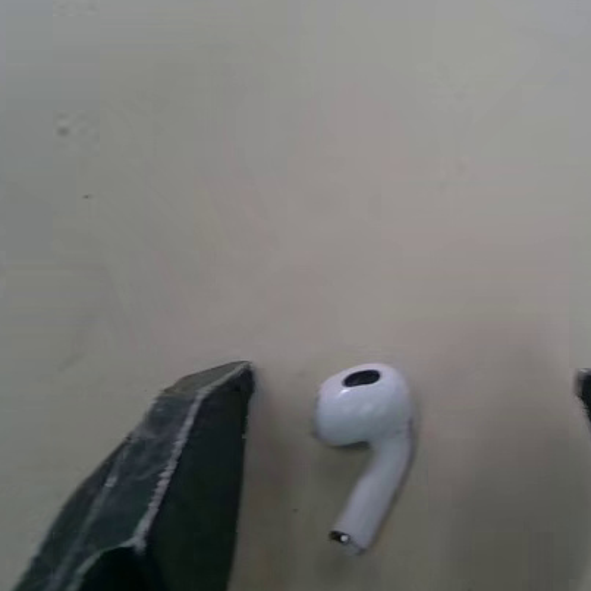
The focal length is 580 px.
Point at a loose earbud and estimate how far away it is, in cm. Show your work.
Pixel: (374, 406)
Edges: (365, 364), (365, 549)
Span in the image = 549 - 364 = 185 px
Physical span ≈ 3.5 cm
Distance from the camera = focal length × physical span / span in the image = 580 × 3.5 / 185 = 11.0 cm
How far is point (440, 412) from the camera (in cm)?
12.0
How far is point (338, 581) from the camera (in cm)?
10.4
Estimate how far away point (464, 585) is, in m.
0.11
